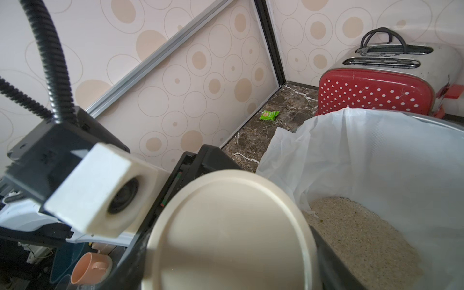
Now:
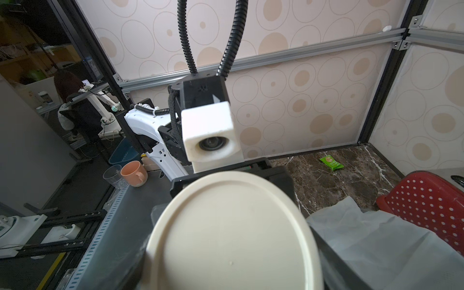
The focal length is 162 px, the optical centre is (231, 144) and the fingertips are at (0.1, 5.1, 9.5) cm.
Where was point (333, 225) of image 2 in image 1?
[278, 162]
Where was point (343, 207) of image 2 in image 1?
[276, 141]
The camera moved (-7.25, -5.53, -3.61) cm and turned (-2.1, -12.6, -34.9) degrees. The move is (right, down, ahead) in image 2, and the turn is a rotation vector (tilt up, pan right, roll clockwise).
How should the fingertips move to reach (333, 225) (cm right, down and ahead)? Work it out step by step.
Match in image 1: (278, 162)
Lens distortion: small
With the camera's turn undone = (278, 162) rotated by (2.1, 12.6, 34.9) degrees = (298, 194)
Shift in x = 298 - 333 = -35 px
Pixels from centre = 298 - 231 = 67 px
Depth = (focal length · move right - pixels from centre · move ahead) / shift = (162 · (-7.25) - 67 · (-3.61)) / (-35) = (-1174.5 - (-241.87)) / (-35) = -932.63 / (-35) = 26.6 cm
Right of the camera ≈ 16.7 cm
Down from the camera ≈ 12.4 cm
From the fingertips = (right, down, depth) - fingertips = (16.7, 12.4, 26.6) - (0.1, 5.1, 9.5) = (16.6, 7.3, 17.1) cm
Between the fingers? no
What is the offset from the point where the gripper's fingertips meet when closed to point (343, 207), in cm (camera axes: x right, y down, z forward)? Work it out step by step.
Match in image 1: (276, 141)
Lens distortion: small
With the camera's turn undone = (276, 141) rotated by (2.1, 12.6, 34.9) degrees = (310, 175)
Shift in x = 310 - 343 = -33 px
Pixels from centre = 310 - 231 = 79 px
Depth = (focal length · move right - pixels from centre · move ahead) / shift = (162 · (-7.25) - 79 · (-3.61)) / (-33) = (-1174.5 - (-285.19)) / (-33) = -889.31 / (-33) = 26.9 cm
Right of the camera ≈ 18.6 cm
Down from the camera ≈ 9.8 cm
From the fingertips = (right, down, depth) - fingertips = (18.6, 9.8, 26.9) - (0.1, 5.1, 9.5) = (18.5, 4.7, 17.4) cm
Between the fingers? no
